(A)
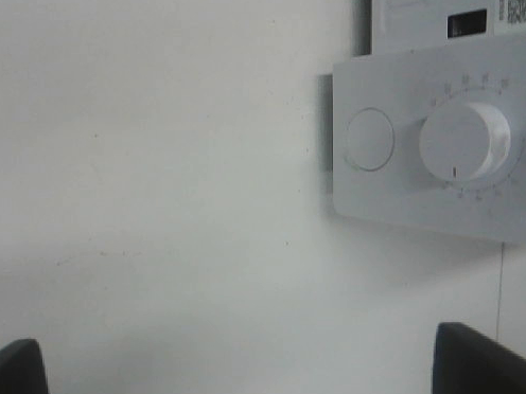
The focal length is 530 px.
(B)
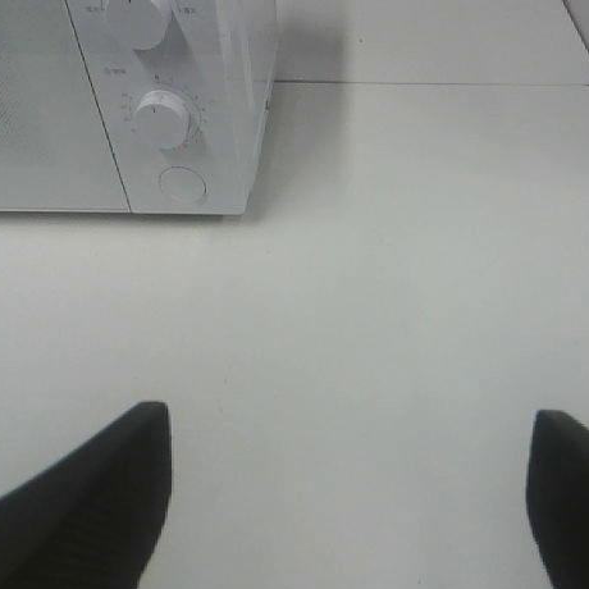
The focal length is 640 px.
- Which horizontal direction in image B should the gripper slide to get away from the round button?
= right
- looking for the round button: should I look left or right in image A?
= right
